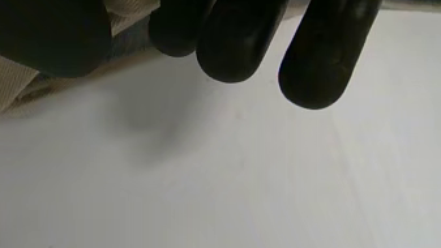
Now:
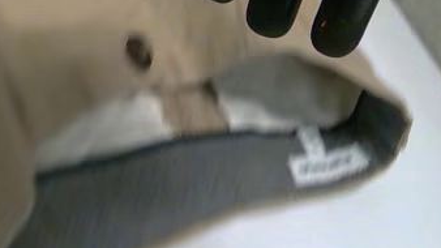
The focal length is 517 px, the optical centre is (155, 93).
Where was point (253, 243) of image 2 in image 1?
hidden
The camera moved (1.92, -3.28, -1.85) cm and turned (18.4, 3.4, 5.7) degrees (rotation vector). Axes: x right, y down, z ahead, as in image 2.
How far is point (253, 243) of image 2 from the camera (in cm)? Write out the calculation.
In image 1: hidden, so can't triangulate
Depth by eye ≈ 26.0 cm
